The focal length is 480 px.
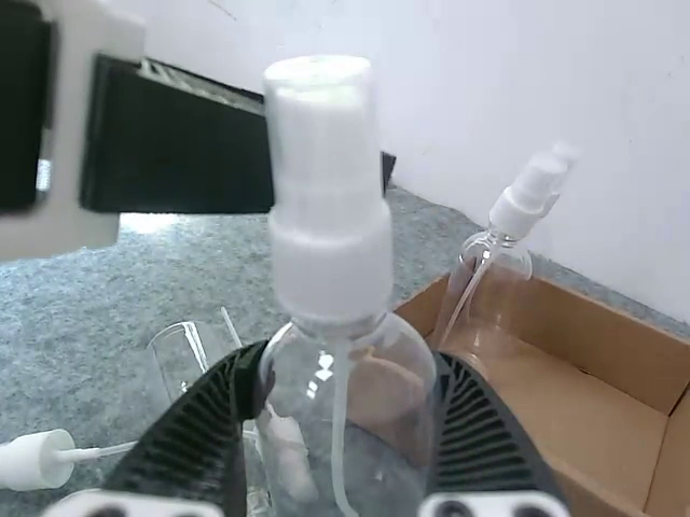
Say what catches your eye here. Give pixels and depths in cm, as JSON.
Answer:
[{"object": "capped bottle", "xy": [345, 366], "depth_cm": 10.0}]

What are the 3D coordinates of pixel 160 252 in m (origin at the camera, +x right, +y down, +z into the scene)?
(-0.155, -0.006, 0.388)

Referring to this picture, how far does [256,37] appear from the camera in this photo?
75.7 centimetres

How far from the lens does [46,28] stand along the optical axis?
0.235 ft

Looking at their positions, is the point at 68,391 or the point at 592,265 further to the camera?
the point at 592,265

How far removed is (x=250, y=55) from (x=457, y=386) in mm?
783

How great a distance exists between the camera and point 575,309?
0.337 metres

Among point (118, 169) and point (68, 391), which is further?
point (68, 391)

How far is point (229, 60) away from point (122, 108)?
0.821 metres

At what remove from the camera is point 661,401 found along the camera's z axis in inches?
12.53

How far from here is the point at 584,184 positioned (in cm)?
48.4

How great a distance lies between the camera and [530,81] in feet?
1.614

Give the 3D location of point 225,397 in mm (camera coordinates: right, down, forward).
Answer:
(-27, 29, 103)

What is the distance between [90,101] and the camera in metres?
0.079

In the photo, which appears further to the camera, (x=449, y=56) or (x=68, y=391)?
(x=449, y=56)

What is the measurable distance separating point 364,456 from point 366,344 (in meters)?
0.026

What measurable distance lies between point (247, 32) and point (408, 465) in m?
0.794

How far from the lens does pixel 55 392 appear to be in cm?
25.9
